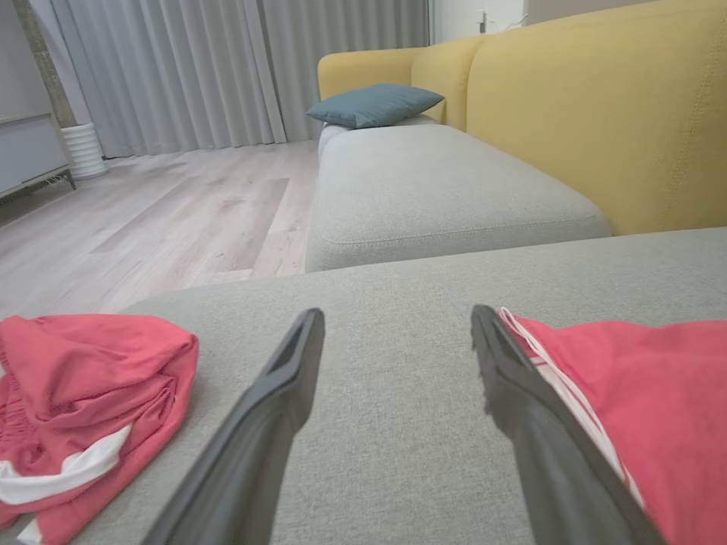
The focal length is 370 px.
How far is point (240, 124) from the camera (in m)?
3.395
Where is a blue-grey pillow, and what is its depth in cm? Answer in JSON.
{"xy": [381, 104], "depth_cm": 160.0}
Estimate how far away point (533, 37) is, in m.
1.009
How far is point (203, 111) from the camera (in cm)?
330.4
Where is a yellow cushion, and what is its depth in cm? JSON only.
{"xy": [666, 98], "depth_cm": 57.7}
